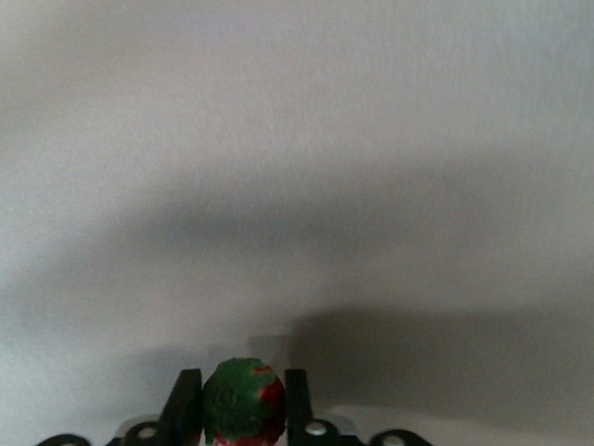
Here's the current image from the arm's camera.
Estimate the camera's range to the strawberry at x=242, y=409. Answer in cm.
Roughly 14.0 cm.
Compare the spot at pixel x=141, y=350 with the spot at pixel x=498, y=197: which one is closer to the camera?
The spot at pixel x=498, y=197.
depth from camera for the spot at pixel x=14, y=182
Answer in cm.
Roughly 19.7 cm.
